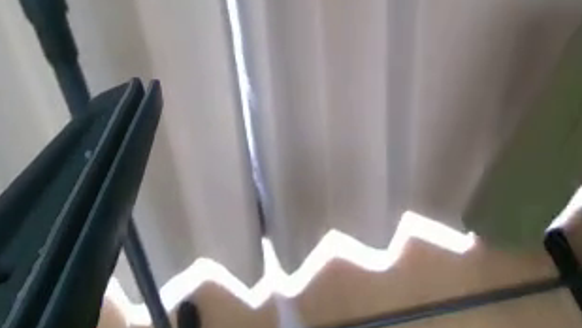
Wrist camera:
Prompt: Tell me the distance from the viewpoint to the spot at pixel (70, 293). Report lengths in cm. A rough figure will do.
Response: 11 cm

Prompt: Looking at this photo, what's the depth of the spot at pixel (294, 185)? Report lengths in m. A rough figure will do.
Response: 1.07 m

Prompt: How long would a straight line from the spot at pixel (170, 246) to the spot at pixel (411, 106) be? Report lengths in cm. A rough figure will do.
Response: 51 cm

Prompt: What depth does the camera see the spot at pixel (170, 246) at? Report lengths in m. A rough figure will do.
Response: 1.17 m

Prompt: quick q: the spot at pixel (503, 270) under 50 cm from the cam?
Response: no

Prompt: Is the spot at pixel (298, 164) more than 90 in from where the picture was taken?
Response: no

